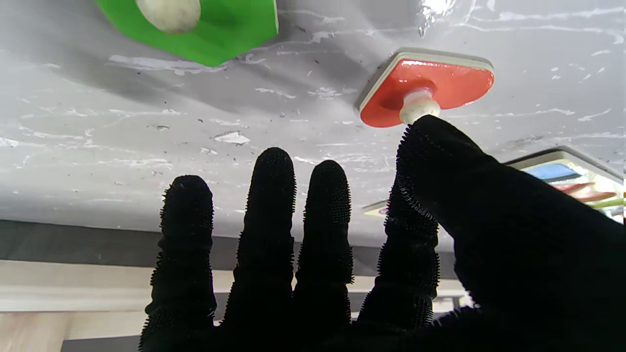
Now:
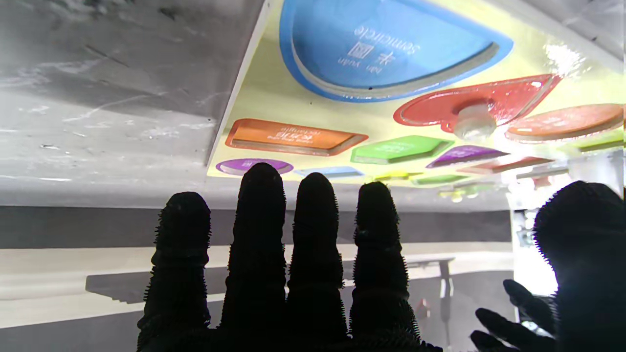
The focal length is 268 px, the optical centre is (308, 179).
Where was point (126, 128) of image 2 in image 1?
[369, 187]
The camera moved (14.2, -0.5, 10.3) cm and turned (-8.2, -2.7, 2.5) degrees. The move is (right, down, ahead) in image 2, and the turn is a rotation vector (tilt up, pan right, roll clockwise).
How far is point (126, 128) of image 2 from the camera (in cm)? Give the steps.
In image 1: (369, 187)
Lens distortion: small
Corrected for the turn = (369, 187) rotated by (8.2, 2.7, -2.5) degrees = (382, 145)
Disparity in x = 382 - 126 = 256 px
Pixels from centre = 382 - 308 = 74 px
Depth = (focal length · move right - pixels from centre · move ahead) / disparity = (268 · 14.2 - 74 · 10.3) / 256 = (3805.6 - 762.2) / 256 = 3043.4 / 256 = 11.9 cm
